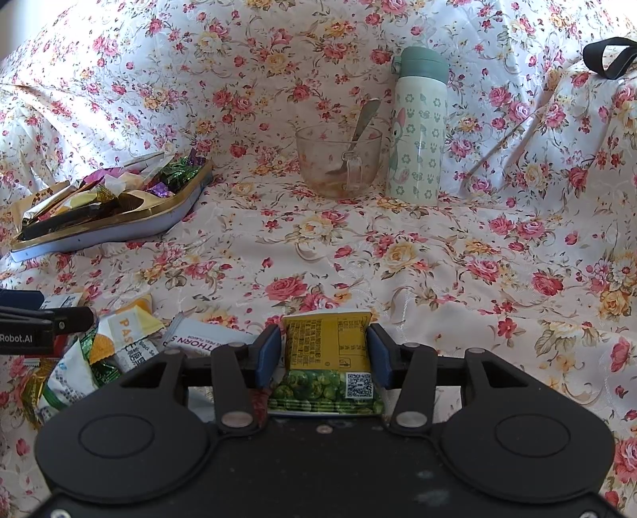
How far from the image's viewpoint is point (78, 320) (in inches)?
6.47

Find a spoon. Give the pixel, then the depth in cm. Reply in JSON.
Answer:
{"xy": [364, 121], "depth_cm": 25.7}

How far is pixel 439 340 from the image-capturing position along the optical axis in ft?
0.518

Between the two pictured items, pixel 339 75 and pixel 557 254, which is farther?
pixel 339 75

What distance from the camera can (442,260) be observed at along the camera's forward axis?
221 millimetres

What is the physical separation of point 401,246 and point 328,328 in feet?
0.430

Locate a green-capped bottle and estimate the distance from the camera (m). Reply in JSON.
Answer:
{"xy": [417, 128], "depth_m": 0.294}

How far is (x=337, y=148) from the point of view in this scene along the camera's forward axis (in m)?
0.298

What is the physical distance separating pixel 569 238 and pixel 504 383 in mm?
219

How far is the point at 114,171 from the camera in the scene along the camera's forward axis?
330mm

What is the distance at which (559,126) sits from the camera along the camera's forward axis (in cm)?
20.8

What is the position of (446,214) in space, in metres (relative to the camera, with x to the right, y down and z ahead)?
(0.120, -0.047, 0.282)

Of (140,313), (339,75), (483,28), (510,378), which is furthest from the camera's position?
(339,75)

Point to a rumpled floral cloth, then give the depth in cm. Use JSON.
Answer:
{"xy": [438, 259], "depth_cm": 22.2}

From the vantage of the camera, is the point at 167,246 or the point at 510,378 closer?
the point at 510,378

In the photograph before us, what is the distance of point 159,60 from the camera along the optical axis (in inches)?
11.11

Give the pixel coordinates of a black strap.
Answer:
(604, 55)

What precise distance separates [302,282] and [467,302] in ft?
0.383

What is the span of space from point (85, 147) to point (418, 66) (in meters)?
0.538

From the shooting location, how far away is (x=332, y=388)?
0.105m

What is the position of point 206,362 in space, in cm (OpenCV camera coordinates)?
(-3.7, 3.1, 8.4)
